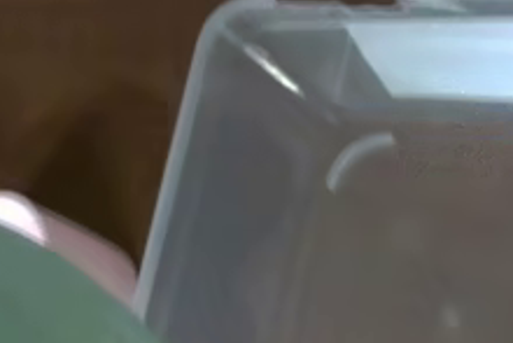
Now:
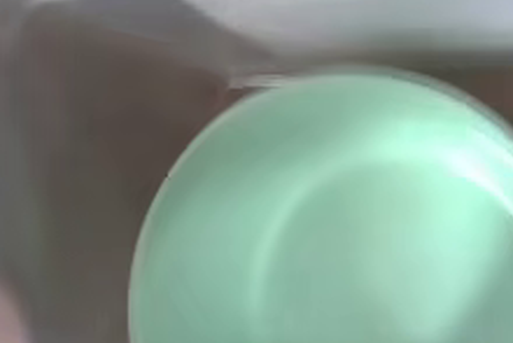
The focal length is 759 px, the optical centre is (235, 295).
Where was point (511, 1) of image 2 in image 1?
out of view
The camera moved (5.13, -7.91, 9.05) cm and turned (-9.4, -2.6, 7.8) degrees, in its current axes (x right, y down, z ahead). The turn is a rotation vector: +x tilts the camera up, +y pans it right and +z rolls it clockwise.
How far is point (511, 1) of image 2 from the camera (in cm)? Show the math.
In image 1: out of view, so can't triangulate
Estimated depth ~ 15.2 cm
